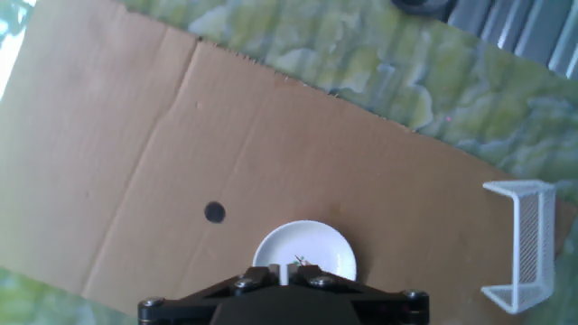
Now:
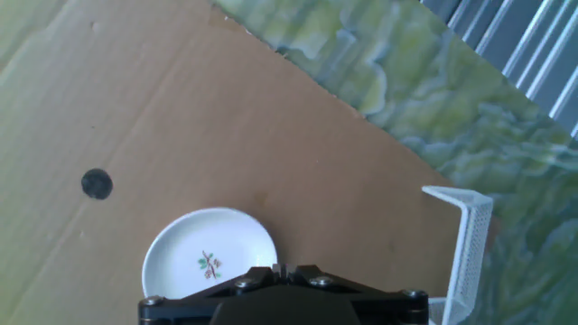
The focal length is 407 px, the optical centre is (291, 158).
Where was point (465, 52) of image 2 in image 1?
[503, 56]
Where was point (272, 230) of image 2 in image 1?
[348, 234]
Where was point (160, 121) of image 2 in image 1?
[251, 161]
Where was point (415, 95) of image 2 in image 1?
[461, 103]
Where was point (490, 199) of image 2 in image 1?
[551, 187]
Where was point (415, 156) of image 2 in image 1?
[470, 157]
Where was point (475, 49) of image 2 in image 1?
[514, 51]
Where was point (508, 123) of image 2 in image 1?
[564, 111]
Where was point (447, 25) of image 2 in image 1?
[479, 37]
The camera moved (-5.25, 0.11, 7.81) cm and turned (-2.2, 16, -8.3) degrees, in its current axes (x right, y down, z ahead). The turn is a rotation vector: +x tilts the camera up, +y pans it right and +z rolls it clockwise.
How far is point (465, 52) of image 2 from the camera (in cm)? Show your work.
Match in image 1: (503, 56)
Lens distortion: small
With the camera's turn undone = (503, 56) rotated by (2.2, -16, 8.3) degrees = (387, 71)
Disparity in x = 387 - 465 = -78 px
Pixels from centre = 387 - 291 = 96 px
Depth = (focal length * move right - pixels from centre * move ahead) / disparity = (407 * (-5.25) - 96 * 7.81) / (-78) = (-2136.75 - 749.76) / (-78) = -2886.51 / (-78) = 37.0 cm
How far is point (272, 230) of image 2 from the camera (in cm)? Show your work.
Match in image 1: (348, 234)
Lens distortion: small
With the camera's turn undone = (348, 234) rotated by (2.2, -16, 8.3) degrees = (224, 217)
Disparity in x = 224 - 272 = -48 px
Pixels from centre = 224 - 291 = -67 px
Depth = (focal length * move right - pixels from centre * move ahead) / disparity = (407 * (-5.25) - (-67) * 7.81) / (-48) = (-2136.75 - (-523.27)) / (-48) = -1613.48 / (-48) = 33.6 cm
